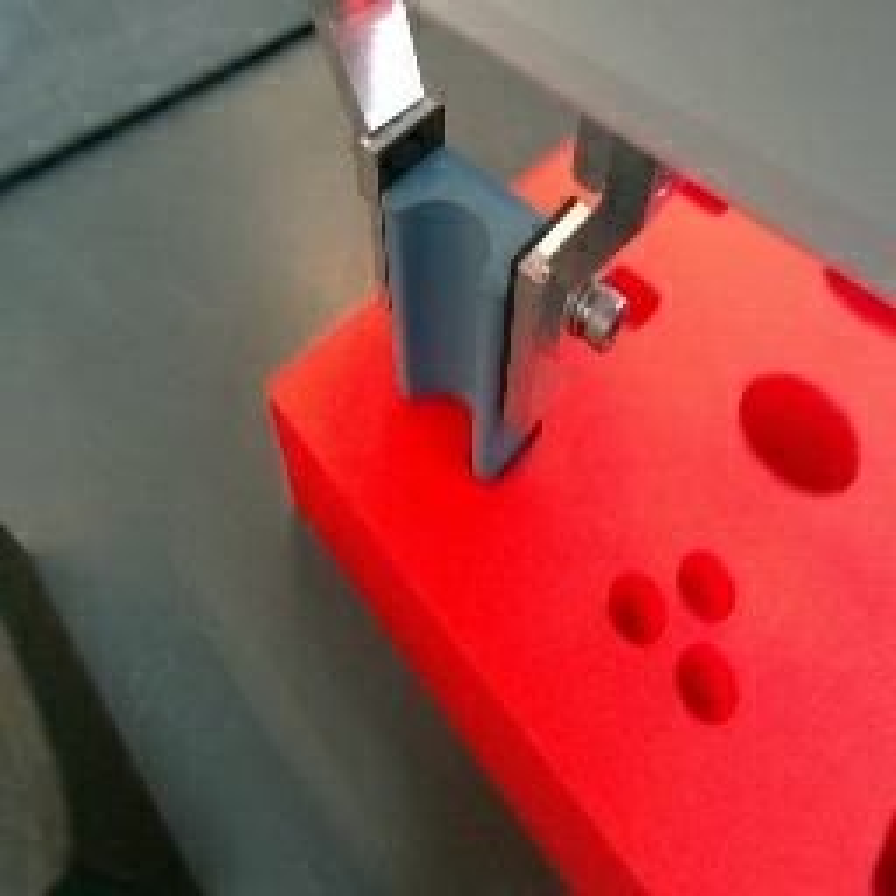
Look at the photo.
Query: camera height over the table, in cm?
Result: 17.9 cm
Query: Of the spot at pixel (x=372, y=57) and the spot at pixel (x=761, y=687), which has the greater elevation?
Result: The spot at pixel (x=372, y=57)
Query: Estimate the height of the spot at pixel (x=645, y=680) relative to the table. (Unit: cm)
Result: 5.0 cm
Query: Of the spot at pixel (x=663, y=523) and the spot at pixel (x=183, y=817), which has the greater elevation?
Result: The spot at pixel (x=663, y=523)
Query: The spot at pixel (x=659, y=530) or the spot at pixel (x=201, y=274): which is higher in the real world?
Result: The spot at pixel (x=659, y=530)
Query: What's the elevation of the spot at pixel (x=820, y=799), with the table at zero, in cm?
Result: 5.1 cm
